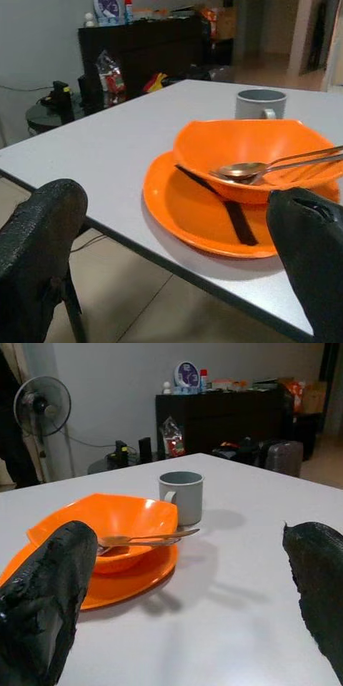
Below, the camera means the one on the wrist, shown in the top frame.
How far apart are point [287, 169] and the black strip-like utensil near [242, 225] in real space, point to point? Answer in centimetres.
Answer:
I'd say 10.5 centimetres.
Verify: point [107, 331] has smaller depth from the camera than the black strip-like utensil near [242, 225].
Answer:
no
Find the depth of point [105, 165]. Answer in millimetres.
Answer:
Close to 448 millimetres.
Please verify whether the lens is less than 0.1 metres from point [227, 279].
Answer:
no
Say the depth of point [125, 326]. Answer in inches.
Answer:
Looks like 36.0 inches.
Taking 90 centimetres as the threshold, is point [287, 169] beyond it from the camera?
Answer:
no
